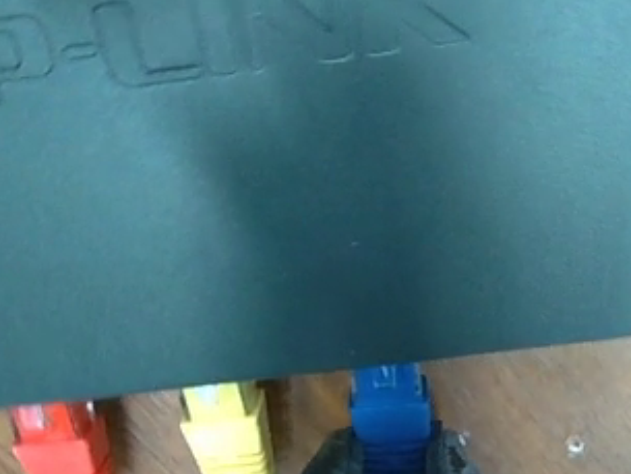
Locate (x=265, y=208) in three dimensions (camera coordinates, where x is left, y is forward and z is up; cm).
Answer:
(0.7, 11.4, 0.4)

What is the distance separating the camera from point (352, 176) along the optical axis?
11.0 centimetres

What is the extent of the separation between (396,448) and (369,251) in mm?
38

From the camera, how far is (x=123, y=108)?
0.368 feet

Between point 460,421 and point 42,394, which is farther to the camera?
point 460,421

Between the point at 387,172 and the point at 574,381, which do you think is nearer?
the point at 387,172

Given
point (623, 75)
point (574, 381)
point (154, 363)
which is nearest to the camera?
point (623, 75)

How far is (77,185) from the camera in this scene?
0.116 metres

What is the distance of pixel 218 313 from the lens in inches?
4.71

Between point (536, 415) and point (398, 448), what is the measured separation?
32 millimetres

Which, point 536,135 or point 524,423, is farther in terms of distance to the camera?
point 524,423

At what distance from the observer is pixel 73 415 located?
140 mm

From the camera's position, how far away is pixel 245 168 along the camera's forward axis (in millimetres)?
112

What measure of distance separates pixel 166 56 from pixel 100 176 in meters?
0.019

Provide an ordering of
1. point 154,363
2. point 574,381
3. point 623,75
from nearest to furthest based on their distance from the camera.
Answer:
1. point 623,75
2. point 154,363
3. point 574,381

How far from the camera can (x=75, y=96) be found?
0.369 ft

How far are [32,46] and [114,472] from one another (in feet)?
0.282

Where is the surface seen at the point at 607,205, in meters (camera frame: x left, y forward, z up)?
(-0.038, 0.104, 0.004)

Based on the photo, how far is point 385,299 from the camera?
11.5 cm

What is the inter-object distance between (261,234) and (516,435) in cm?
6.7

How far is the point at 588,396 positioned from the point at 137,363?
8.0cm

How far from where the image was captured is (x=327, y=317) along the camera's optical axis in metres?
0.118

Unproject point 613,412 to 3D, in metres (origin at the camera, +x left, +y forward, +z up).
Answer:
(-0.055, 0.145, -0.033)
